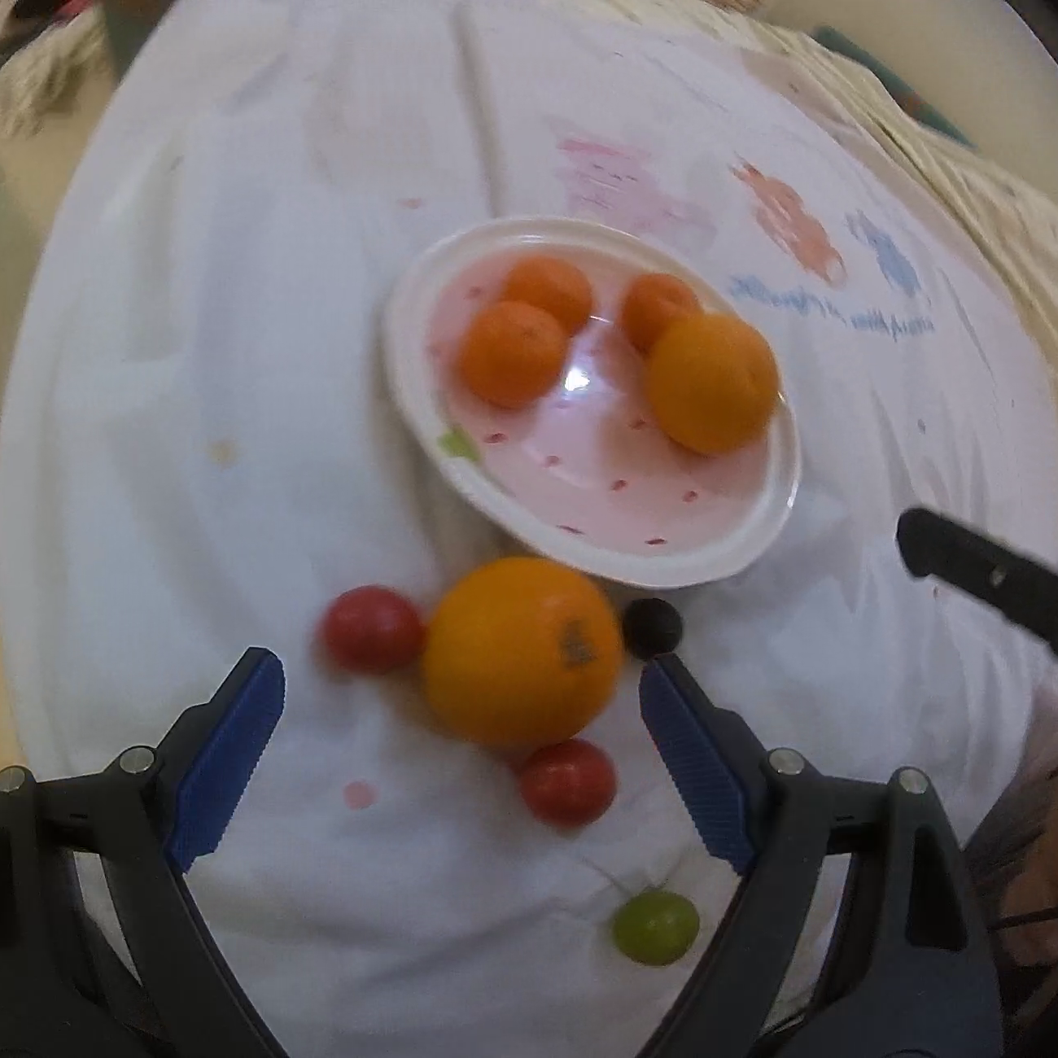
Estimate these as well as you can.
The camera sees the round cherry tomato at a depth of 14.8 cm.
Between the small dark plum and the green grape-like fruit, the object deeper in the scene is the small dark plum.
Of the oval white plate and the white cotton sheet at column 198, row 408, the one with the larger depth is the oval white plate.
From the image, the width of the round cherry tomato is estimated at 3.4 cm.
